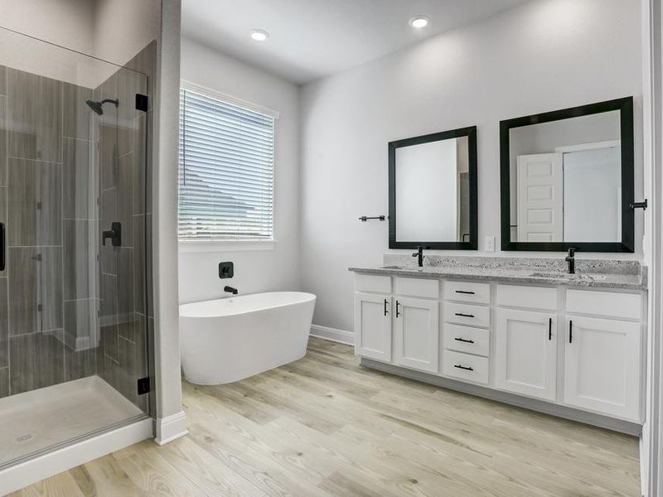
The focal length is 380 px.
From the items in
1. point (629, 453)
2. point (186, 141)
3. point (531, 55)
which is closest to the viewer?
point (629, 453)

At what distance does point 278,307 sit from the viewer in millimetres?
3127

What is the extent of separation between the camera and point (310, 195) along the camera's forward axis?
4.31 meters

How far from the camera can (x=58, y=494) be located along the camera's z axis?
1.63 meters

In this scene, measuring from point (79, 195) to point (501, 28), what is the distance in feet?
10.5

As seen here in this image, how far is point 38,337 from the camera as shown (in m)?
2.14

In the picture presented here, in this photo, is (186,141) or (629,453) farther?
(186,141)

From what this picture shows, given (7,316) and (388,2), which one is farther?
(388,2)

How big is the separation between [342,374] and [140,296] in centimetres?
167

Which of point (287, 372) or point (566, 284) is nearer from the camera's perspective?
point (566, 284)

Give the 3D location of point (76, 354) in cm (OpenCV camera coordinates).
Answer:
(-151, 63, 226)

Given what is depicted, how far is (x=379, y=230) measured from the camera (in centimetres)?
374

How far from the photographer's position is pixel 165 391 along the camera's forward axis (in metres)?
2.08

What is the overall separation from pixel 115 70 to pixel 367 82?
2.39 meters

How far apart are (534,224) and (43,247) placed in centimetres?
316

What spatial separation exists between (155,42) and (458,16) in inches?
90.4

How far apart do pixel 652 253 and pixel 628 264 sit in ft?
5.79

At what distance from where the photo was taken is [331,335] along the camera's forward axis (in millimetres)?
4117

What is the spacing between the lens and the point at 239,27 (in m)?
3.18

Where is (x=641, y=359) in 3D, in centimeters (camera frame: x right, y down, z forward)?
(163, 58, 200)

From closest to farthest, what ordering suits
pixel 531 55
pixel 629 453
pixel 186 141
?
pixel 629 453, pixel 531 55, pixel 186 141

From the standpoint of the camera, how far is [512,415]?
93.1 inches

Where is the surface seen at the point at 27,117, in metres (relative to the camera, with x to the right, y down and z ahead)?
(-1.57, -0.68, 1.96)
